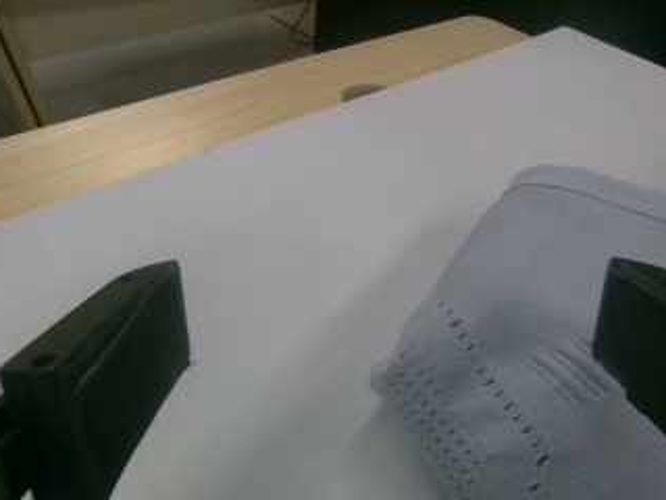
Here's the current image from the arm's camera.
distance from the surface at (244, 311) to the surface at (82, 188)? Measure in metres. 0.137 m.
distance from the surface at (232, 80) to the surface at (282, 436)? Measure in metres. 0.278 m.
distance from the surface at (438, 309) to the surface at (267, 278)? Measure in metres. 0.087 m.
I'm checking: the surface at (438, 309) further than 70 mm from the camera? Yes.
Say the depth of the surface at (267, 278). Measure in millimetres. 192 mm.
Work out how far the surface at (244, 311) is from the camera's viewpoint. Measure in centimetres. 18.0 cm.
